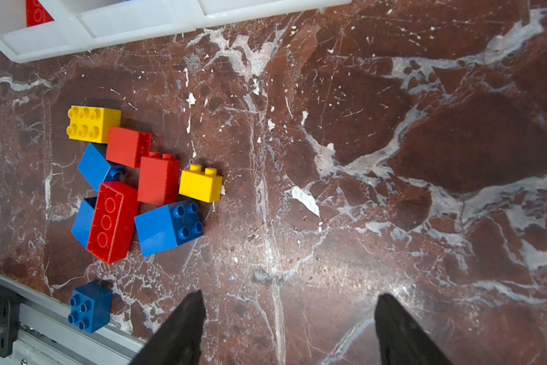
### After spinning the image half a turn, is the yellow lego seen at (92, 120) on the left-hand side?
No

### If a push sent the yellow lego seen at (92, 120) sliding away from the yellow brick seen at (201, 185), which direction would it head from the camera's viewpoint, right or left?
Left

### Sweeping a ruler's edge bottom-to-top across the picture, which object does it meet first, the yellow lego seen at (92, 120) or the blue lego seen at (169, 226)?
The blue lego

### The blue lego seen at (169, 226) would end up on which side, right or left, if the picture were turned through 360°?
Left

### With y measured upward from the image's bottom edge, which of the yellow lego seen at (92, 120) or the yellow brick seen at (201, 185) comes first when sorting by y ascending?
The yellow brick

